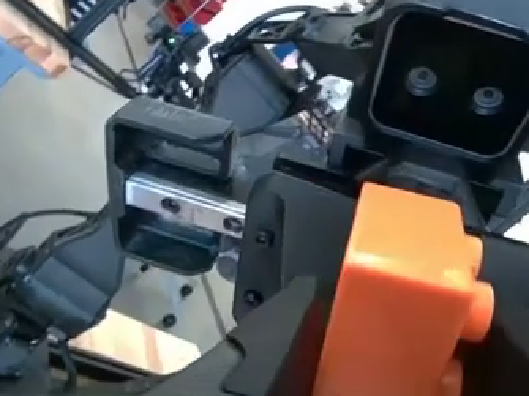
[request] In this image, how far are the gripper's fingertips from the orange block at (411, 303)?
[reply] 2.9 centimeters
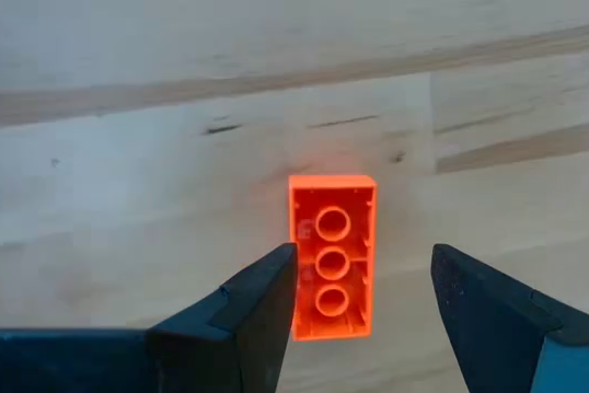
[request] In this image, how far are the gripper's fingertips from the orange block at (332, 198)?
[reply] 2.9 centimeters
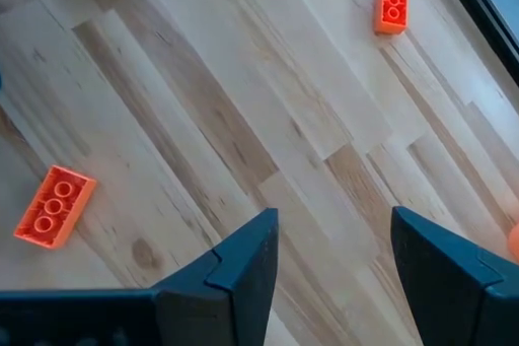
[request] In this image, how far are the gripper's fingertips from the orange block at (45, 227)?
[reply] 29.4 centimeters
